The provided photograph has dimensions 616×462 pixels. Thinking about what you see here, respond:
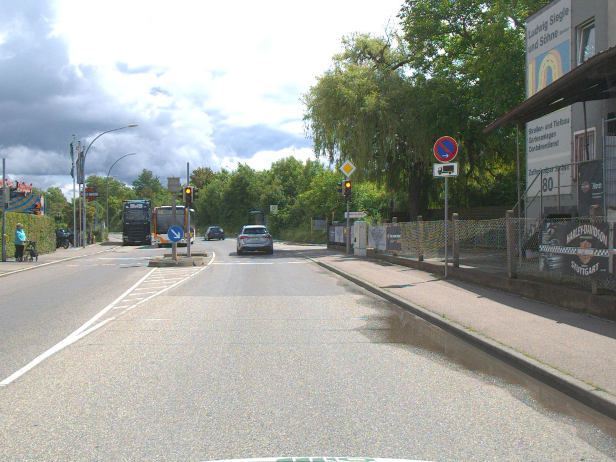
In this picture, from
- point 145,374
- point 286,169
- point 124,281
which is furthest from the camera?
point 286,169

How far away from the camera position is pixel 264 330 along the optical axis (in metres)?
8.92

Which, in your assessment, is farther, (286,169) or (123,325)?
(286,169)

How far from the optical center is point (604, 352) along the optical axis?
22.7ft

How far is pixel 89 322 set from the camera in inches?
379

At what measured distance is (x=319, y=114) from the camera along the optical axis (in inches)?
1358

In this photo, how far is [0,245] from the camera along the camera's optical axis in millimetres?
26408

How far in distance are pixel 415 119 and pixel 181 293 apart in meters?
22.6

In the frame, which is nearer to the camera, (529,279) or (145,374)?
(145,374)

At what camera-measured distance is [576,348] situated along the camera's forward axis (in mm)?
7130

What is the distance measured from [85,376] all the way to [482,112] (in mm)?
28268

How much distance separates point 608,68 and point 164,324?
9.56 metres

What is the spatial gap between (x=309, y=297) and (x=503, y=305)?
13.9ft

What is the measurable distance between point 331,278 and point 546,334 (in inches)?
389

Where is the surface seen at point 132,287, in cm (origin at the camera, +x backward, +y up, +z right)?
(-1547, -133, -439)

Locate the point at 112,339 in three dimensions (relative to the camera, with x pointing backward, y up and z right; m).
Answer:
(-8.15, -1.37, -2.58)

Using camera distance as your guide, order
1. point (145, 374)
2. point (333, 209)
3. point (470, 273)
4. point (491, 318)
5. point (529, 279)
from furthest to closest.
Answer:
point (333, 209)
point (470, 273)
point (529, 279)
point (491, 318)
point (145, 374)

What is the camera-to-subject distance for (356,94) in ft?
103

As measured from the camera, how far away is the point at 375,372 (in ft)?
21.2

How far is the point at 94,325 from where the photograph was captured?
9325mm

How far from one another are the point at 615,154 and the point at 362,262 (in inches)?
468

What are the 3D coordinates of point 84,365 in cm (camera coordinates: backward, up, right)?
(-668, -139, -242)

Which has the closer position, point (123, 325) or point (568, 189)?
point (123, 325)
